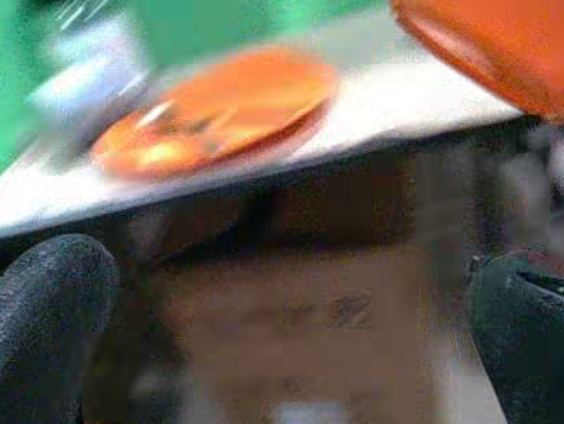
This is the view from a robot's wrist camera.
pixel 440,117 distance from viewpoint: 17.3 in
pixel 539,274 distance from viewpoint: 3.4 in
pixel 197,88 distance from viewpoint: 23.0 in
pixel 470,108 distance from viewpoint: 17.3 in
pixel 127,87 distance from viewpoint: 25.1 in
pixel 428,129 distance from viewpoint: 16.9 in
